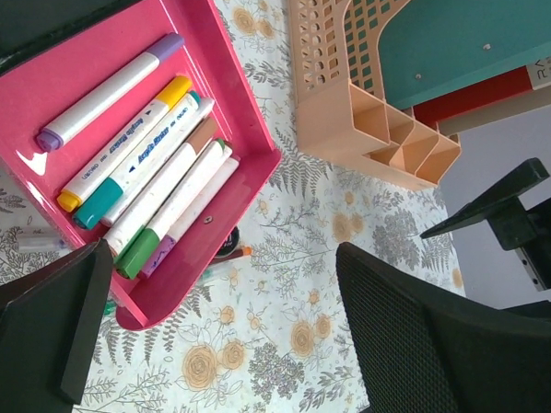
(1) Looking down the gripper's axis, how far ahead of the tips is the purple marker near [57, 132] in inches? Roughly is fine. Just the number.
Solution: 3
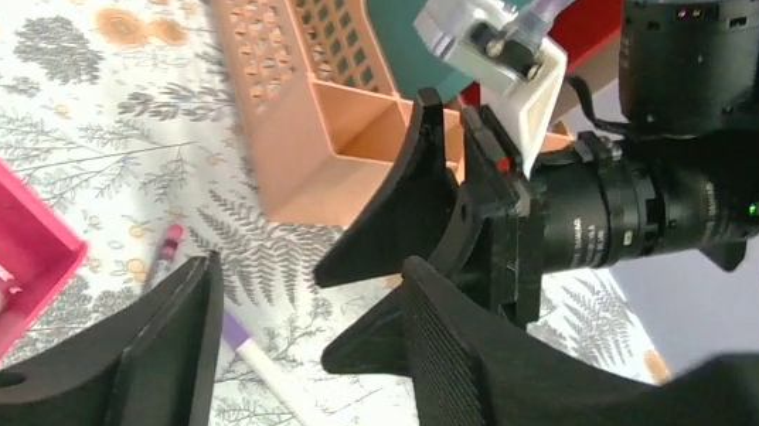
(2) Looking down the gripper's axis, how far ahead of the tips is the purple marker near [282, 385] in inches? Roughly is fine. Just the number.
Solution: 3
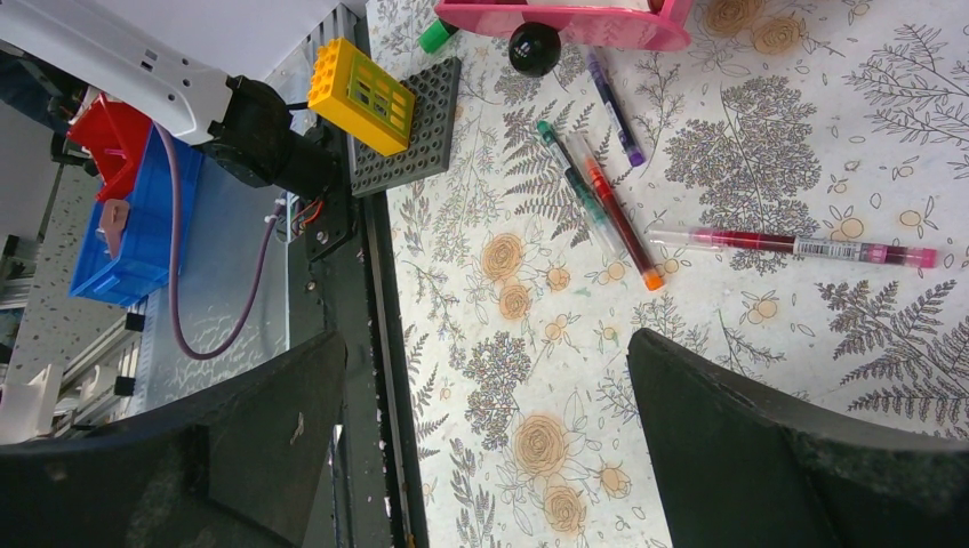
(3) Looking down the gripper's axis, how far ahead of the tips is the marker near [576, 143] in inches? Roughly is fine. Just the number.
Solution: 10
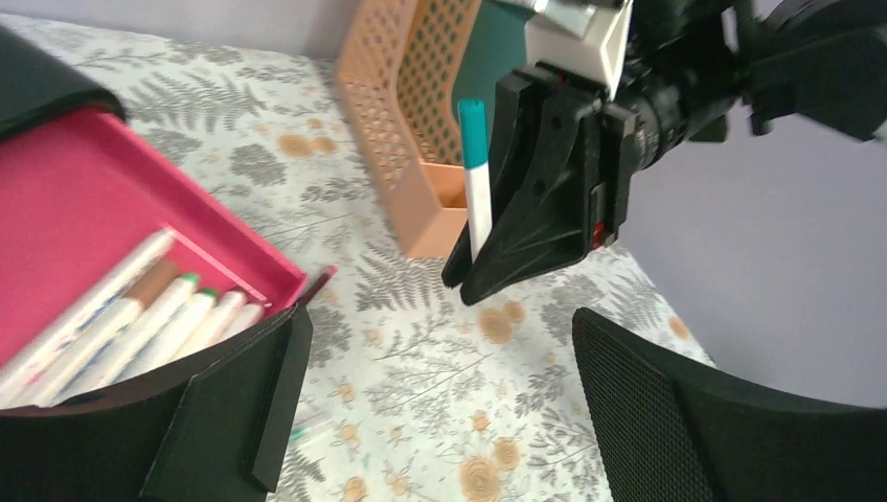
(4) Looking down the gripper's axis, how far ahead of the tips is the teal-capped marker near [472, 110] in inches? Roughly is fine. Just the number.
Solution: 4
